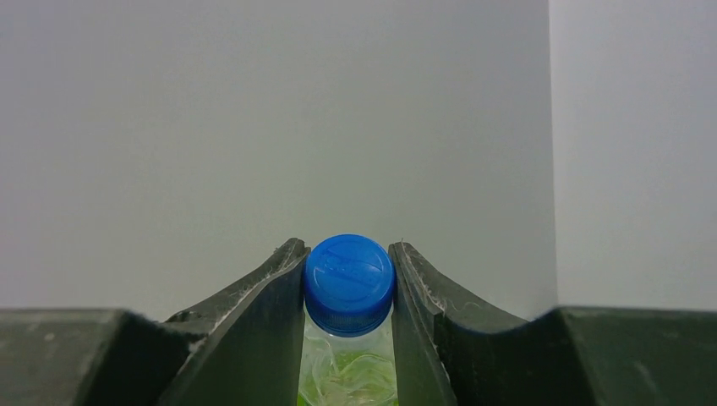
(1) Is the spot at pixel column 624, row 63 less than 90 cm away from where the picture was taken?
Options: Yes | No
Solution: Yes
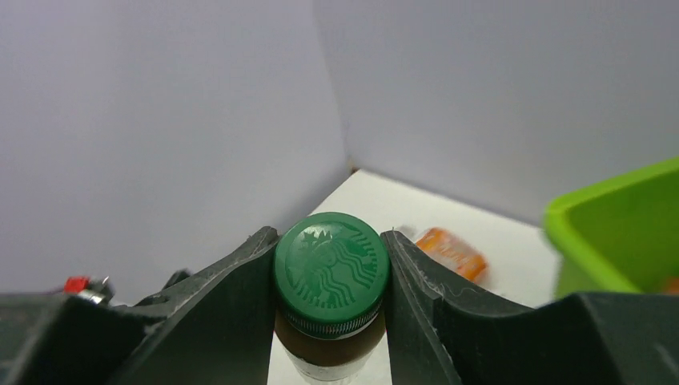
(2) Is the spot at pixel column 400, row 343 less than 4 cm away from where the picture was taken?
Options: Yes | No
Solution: No
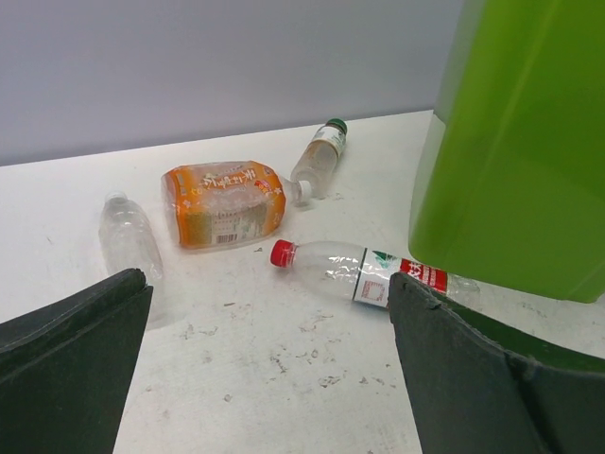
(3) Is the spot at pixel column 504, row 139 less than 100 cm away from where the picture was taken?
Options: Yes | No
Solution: Yes
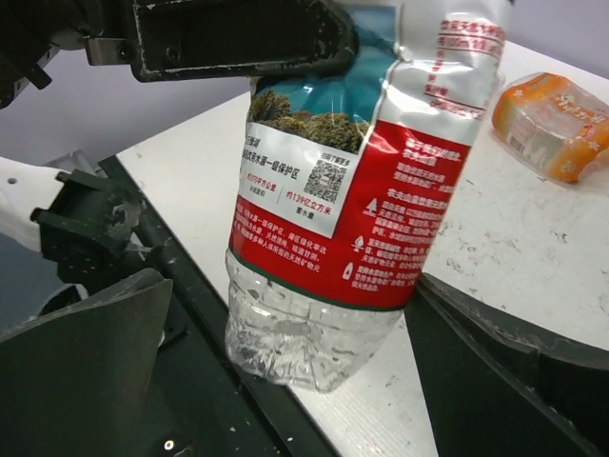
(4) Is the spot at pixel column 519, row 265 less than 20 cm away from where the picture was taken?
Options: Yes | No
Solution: No
